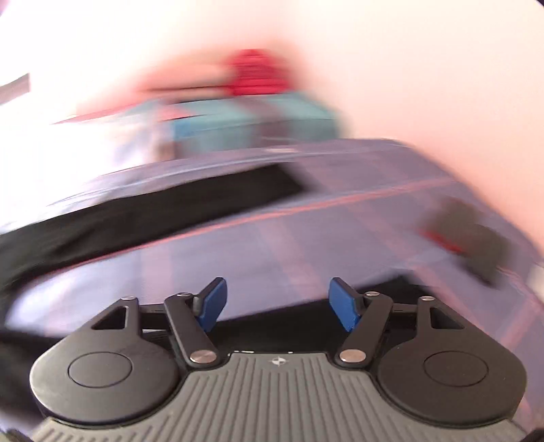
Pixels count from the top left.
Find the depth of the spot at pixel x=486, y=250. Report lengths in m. The depth is 0.308 m.
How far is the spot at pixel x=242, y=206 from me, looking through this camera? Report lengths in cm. Maybe 37.6 cm.
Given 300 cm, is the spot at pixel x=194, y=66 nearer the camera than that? yes
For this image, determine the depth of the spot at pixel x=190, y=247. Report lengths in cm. Roughly 30.6 cm from the viewpoint.
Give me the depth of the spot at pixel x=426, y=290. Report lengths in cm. It's 25.8 cm away.
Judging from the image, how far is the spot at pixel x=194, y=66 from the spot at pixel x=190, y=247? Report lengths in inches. ~45.5 in
